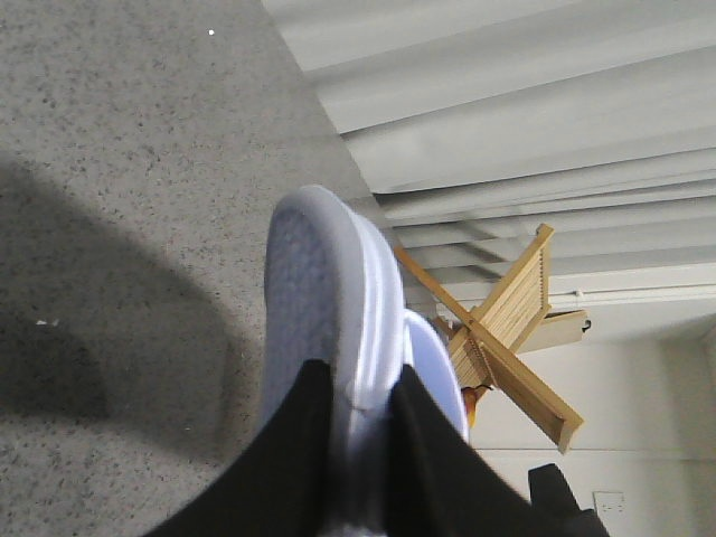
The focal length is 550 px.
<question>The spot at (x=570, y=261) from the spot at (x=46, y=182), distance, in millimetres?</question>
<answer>I get 1089 mm.</answer>
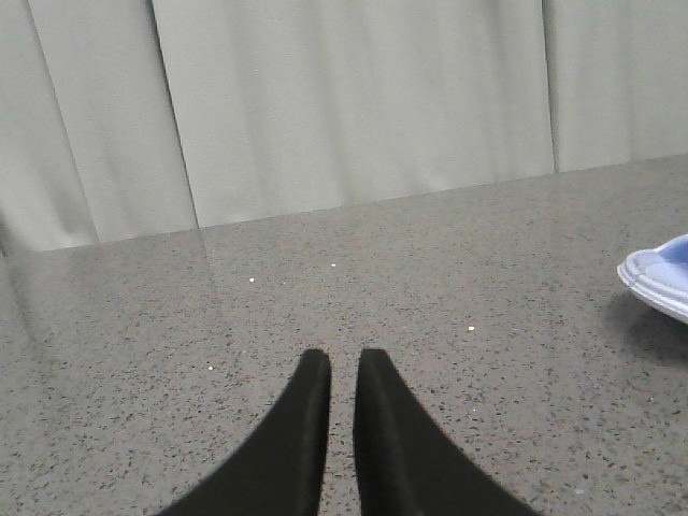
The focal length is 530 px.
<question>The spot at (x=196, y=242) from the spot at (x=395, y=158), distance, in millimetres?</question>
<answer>I get 256 mm.</answer>
